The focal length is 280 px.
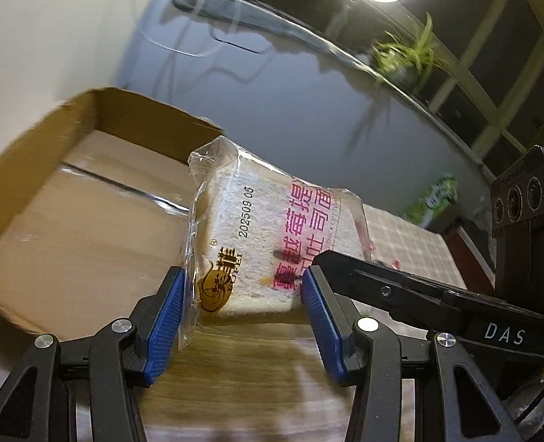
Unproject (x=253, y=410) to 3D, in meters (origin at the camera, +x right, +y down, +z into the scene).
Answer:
(-0.010, 0.145, 0.175)

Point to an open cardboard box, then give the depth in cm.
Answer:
[28, 190], 16.9 cm

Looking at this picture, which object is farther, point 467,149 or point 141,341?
point 467,149

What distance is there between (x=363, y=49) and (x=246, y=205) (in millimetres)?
1555

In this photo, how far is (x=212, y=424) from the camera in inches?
6.04

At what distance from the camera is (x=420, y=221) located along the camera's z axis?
3.313ft

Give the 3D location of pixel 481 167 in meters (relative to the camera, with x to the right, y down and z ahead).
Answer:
(0.948, -0.216, 0.960)

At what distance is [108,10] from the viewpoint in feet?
0.965

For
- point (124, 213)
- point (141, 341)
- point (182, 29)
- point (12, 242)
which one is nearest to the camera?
point (141, 341)

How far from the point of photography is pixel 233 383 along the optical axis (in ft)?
0.602

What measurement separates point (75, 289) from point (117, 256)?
0.047 m

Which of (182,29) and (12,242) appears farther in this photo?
(182,29)

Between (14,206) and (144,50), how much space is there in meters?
0.620

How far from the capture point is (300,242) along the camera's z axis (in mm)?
129

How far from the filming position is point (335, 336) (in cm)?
7.7

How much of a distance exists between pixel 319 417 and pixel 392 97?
839 mm

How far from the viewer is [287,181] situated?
0.133 metres

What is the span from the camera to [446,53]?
1264mm
